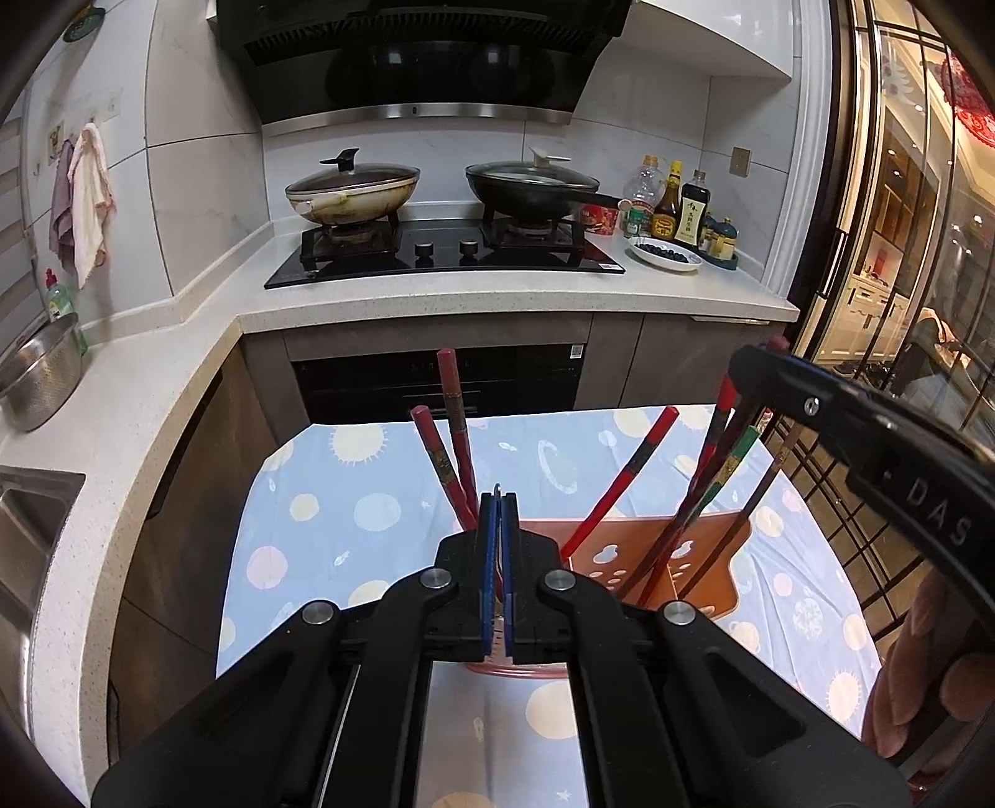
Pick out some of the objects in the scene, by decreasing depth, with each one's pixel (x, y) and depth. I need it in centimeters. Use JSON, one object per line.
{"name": "dark sauce bottle", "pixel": [695, 197], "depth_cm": 85.9}
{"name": "black gas stove", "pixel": [384, 247], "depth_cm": 78.4}
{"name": "black frying pan", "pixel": [523, 201], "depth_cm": 75.5}
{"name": "metal pot", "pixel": [539, 190], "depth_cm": 71.8}
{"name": "metal pot", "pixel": [347, 192], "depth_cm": 64.2}
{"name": "orange plastic basket", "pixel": [614, 549], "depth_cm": 22.6}
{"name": "red chopstick", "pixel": [666, 418], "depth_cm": 17.8}
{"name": "red chopstick", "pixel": [448, 370], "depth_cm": 17.2}
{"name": "red chopstick", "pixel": [421, 415], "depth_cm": 16.7}

